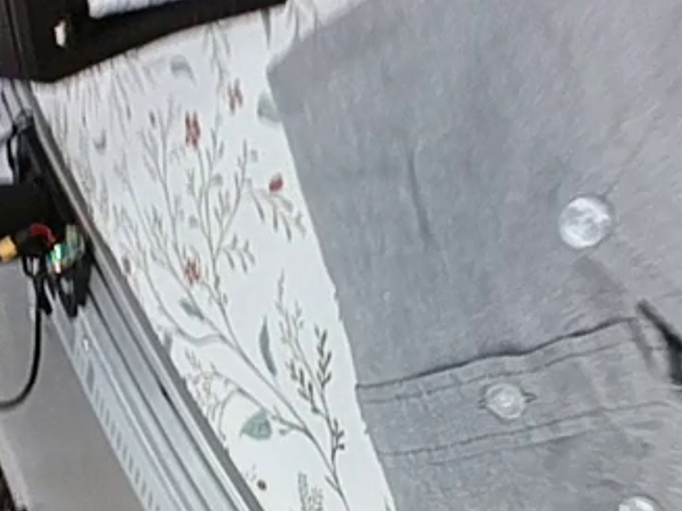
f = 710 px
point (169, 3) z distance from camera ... 18.5 centimetres.
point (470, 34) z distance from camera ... 20.1 centimetres.
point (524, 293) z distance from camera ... 19.2 centimetres.
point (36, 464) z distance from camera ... 73.9 centimetres.
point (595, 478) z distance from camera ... 18.2 centimetres.
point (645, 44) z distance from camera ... 14.8 centimetres.
